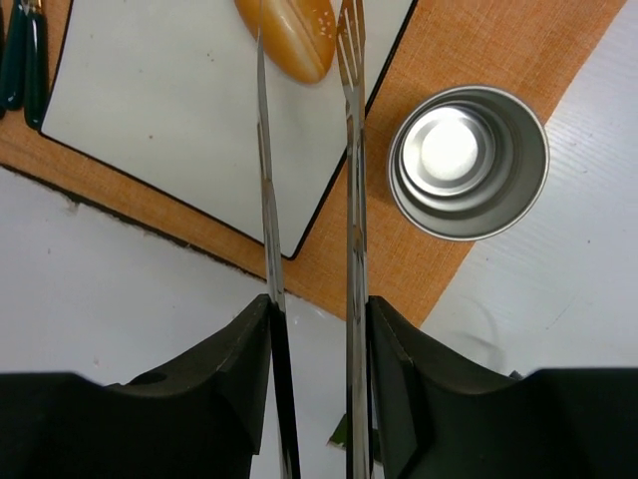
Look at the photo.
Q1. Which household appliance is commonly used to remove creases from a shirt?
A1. A clothes iron

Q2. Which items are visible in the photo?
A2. Bread-like item, white board, round metal container, orange-brown mat, dark green handles, black gripper with metal prongs

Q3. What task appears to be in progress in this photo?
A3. The gripper appears to be reaching to pick up an item of food or a toy resembling food.

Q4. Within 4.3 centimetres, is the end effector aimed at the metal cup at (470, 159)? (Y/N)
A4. N.

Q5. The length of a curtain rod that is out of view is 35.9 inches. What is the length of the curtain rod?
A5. The curtain rod is 35.9 inches long.

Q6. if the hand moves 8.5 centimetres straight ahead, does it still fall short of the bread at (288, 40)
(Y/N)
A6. Y.

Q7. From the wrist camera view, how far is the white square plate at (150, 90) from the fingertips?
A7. 21.8 centimetres.

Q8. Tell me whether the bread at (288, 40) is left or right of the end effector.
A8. Left.

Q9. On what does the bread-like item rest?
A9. The bread-like item rests on a white board with a dark edge.

